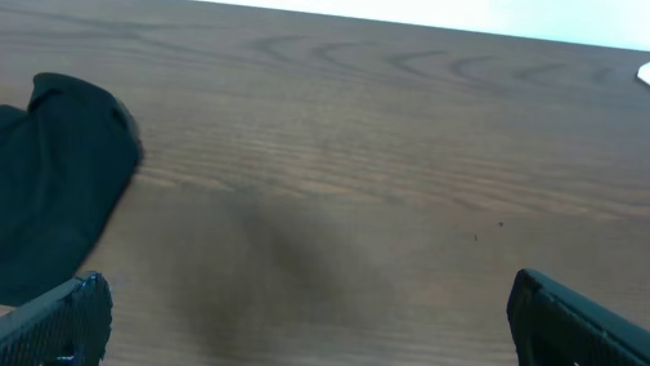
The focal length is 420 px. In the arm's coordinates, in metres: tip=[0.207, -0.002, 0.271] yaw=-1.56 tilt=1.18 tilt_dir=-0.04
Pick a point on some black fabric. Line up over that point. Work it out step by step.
Black fabric: at (8, 181)
Spot straight below the gripper: below the image
Gap right in the image ≈ -0.230 m
Gap up in the image ≈ 0.177 m
Image right, in the arm's axes = (cos(yaw), sin(yaw)) = (cos(-1.56), sin(-1.56)) = (0.011, -1.000)
Image up, in the arm's axes = (-sin(yaw), cos(yaw)) = (1.000, 0.011)
Move = gap right × image right + gap up × image up = -0.230 × (0.011, -1.000) + 0.177 × (1.000, 0.011) = (0.174, 0.232) m
Target = tip + move = (0.207, -0.002) + (0.174, 0.232) = (0.381, 0.230) m
Length of the move = √(0.174² + 0.232²) = 0.290 m
Lined up before moving (within 0.02 m)? 0.290 ≥ 0.02, so no
